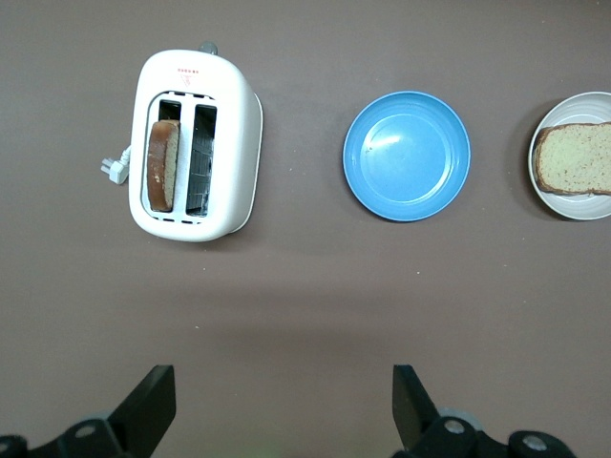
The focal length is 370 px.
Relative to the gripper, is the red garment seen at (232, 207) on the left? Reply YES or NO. I'd need a view that shows the red garment, and this one doesn't.
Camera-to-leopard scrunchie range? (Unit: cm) I can't see the leopard scrunchie here.
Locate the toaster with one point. (196, 143)
